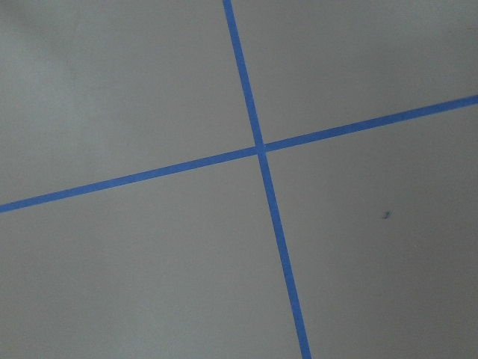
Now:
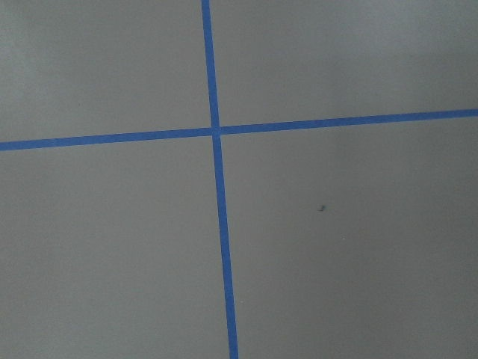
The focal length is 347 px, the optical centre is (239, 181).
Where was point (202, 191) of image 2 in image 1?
[255, 212]
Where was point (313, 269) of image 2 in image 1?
[383, 280]
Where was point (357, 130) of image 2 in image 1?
[414, 124]
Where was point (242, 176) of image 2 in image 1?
[294, 192]
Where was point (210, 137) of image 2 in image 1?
[255, 156]
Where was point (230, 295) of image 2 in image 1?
[298, 313]
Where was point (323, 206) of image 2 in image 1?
[386, 211]
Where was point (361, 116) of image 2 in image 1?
[417, 107]
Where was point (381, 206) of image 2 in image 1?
[453, 203]
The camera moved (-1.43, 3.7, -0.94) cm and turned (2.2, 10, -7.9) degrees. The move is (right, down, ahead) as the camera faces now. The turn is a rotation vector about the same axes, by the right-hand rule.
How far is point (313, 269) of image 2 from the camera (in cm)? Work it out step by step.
Same point in image 1: (383, 280)
Lens distortion: small
Without the rotation = (383, 280) rotated by (-2.2, -10, 7.9) degrees = (303, 303)
Shift in y = 303 - 269 = 34 px
Pixels from centre = 303 - 181 = 122 px
Depth = (focal length · move down - pixels from centre · move ahead) / shift = (347 · 3.7 - 122 · (-0.94)) / 34 = (1283.9 - (-114.68)) / 34 = 1398.58 / 34 = 41.1 cm
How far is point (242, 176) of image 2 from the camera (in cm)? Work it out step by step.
Same point in image 1: (294, 192)
Lens distortion: small
Without the rotation = (294, 192) rotated by (-2.2, -10, 7.9) degrees = (230, 208)
Shift in y = 208 - 176 = 32 px
Pixels from centre = 208 - 181 = 27 px
Depth = (focal length · move down - pixels from centre · move ahead) / shift = (347 · 3.7 - 27 · (-0.94)) / 32 = (1283.9 - (-25.38)) / 32 = 1309.28 / 32 = 40.9 cm
